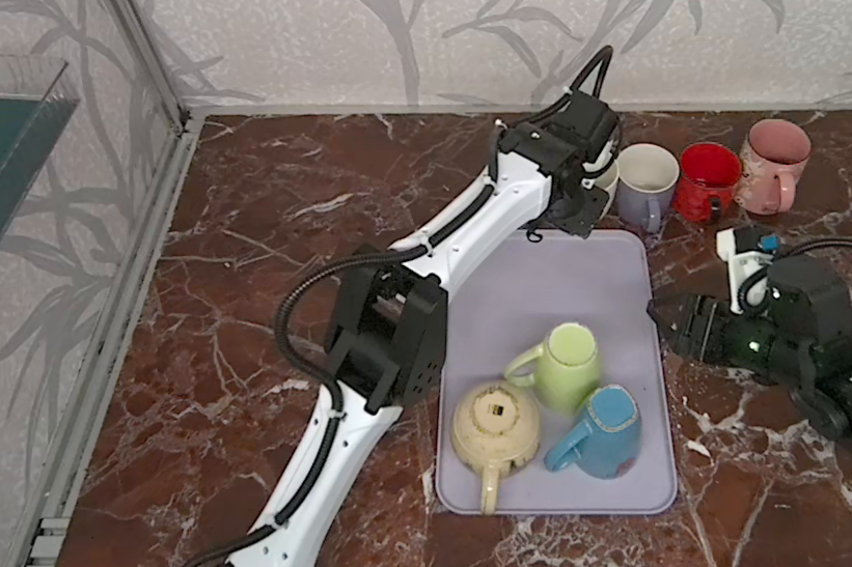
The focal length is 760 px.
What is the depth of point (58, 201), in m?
0.987
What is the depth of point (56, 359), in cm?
96.6
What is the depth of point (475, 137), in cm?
121.8
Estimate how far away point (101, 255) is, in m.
1.061
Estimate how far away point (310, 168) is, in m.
1.170
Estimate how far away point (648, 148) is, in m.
1.071
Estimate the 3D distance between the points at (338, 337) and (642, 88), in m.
0.759
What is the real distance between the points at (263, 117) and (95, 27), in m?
0.279
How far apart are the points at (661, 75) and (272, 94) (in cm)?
64.0
